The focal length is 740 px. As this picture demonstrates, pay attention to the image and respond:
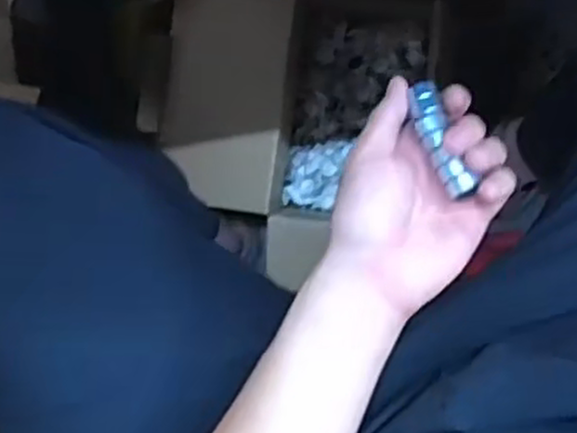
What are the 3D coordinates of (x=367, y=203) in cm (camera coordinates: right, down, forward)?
(4.6, -0.7, 42.0)

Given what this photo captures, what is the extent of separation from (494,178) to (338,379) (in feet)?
0.465

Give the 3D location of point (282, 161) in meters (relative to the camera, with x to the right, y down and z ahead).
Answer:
(-0.002, -0.065, 0.874)

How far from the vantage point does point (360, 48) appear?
97.9 cm

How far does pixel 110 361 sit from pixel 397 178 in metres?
0.244

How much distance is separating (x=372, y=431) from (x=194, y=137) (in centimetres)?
54.1

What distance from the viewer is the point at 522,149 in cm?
85.8

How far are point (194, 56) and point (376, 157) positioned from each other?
0.534 metres

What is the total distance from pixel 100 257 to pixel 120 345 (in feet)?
0.203

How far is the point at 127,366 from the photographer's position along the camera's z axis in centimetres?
55.2

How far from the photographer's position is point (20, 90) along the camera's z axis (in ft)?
2.489

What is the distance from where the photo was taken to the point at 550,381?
1.459 feet

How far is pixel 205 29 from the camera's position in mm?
906

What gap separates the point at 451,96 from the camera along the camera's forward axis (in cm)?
44.2

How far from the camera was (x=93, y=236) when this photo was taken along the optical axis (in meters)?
0.565

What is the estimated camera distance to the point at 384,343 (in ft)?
1.385

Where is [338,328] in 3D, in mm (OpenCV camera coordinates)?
(29, 60, 413)

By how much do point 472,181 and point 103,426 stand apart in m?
0.291
